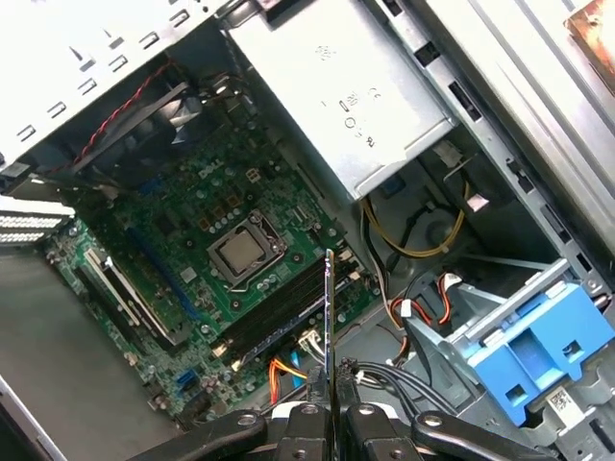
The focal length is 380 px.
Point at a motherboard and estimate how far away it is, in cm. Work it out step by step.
Position in the image: (197, 266)
Edge pixels: (104, 330), (308, 186)
Apparent span = sqrt((308 - 104)**2 + (330 - 186)**2) = 250 px
True span ~ 24.5 cm
Depth = focal length * true span / apparent span = 380 * 24.5 / 250 = 37.2 cm
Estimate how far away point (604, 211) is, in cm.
22.1
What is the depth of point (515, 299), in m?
0.229
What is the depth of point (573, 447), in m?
0.232
